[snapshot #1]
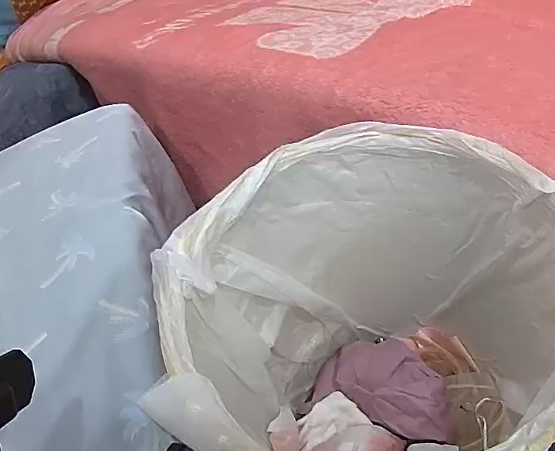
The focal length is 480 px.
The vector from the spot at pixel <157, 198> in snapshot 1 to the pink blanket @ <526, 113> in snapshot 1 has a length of 0.313 metres.
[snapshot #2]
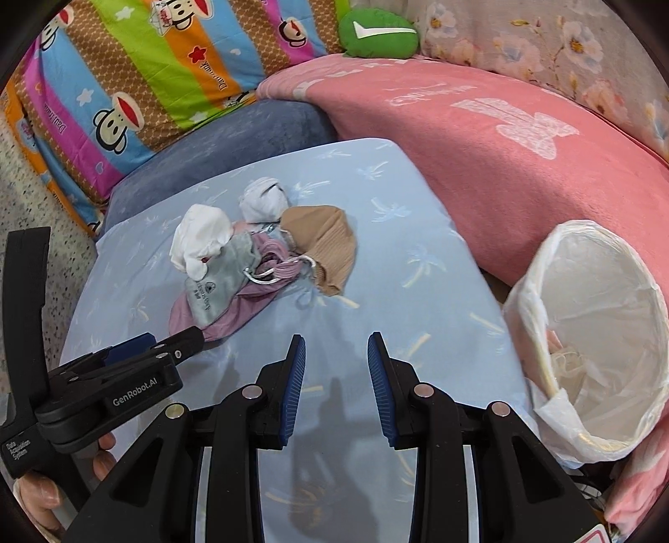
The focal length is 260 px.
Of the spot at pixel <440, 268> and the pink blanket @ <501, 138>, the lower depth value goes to the spot at pixel <440, 268>.
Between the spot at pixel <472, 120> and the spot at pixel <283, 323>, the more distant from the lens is the spot at pixel <472, 120>.
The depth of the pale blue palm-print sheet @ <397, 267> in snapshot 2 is 0.234 metres.
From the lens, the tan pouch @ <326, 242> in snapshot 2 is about 0.225 metres away.
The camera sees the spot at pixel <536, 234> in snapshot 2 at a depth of 0.286 metres.
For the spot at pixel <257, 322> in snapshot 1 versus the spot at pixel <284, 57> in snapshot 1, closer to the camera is the spot at pixel <257, 322> in snapshot 1.
